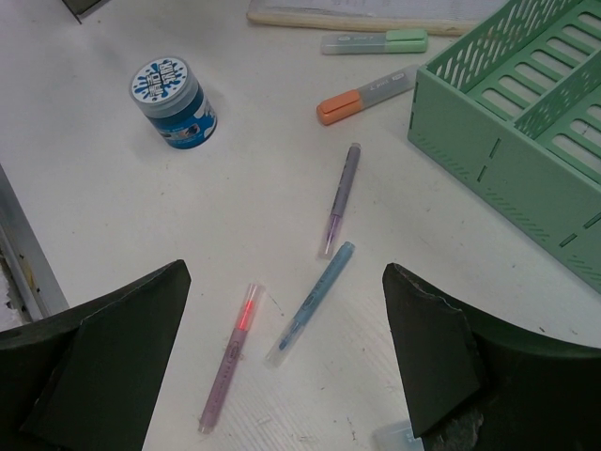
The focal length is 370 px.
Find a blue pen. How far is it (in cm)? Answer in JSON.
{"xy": [293, 331], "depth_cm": 30.0}
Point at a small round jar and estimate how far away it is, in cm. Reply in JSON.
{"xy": [165, 89], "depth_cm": 34.7}
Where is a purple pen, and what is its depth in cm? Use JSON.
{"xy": [326, 249], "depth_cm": 32.6}
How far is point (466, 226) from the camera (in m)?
0.32
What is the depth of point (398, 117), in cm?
37.4
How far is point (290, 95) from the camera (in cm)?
41.1
